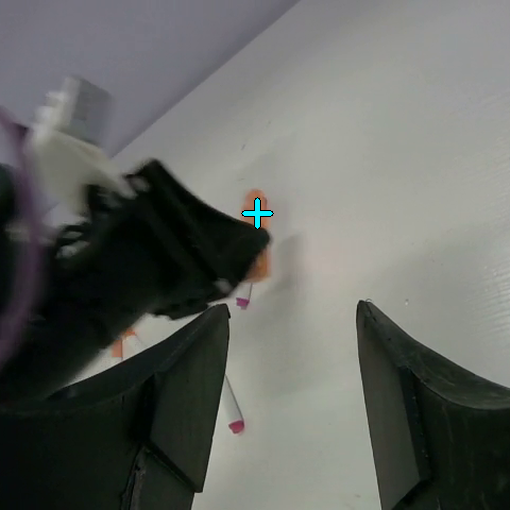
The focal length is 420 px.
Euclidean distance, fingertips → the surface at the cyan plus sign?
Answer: Estimated at 301 mm.
